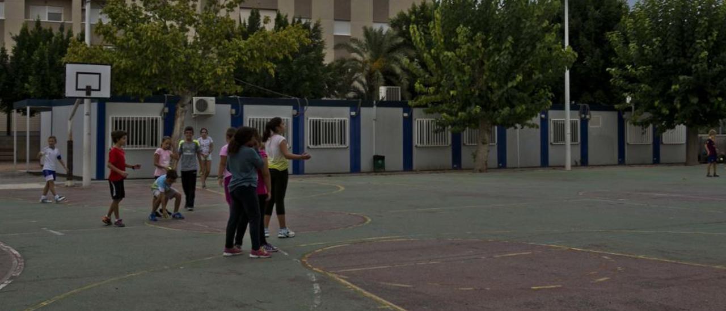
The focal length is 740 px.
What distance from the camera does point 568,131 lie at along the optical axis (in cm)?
3306

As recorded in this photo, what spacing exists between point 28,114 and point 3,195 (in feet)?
40.2

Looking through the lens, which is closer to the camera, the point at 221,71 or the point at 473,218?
the point at 473,218

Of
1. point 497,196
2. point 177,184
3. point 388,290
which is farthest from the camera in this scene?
point 177,184

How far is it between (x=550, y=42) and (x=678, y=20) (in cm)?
857

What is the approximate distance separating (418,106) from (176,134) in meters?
11.3

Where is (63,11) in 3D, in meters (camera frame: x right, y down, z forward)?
(-20.47, -9.84, 50.66)

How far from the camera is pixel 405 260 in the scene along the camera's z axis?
842 cm

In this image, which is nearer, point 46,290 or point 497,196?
point 46,290

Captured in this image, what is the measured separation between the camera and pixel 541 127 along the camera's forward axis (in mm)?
35250

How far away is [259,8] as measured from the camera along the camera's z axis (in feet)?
166

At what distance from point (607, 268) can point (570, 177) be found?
18314mm

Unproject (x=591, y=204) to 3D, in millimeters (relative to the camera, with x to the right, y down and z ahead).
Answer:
(4717, 1011, 15258)

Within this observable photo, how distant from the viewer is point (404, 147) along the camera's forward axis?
3209 cm

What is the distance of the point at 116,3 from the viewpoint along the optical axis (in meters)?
25.2

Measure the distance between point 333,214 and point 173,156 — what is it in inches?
125

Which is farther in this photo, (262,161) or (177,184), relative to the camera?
(177,184)

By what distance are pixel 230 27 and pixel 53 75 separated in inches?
821

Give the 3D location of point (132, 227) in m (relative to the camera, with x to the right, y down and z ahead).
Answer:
(-3.69, 1.15, 11.84)

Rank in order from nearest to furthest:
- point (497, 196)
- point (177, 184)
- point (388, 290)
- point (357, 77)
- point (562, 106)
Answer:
point (388, 290) < point (497, 196) < point (177, 184) < point (562, 106) < point (357, 77)

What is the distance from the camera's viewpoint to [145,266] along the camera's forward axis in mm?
8141

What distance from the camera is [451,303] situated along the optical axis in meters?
6.28

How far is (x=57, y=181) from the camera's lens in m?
25.2
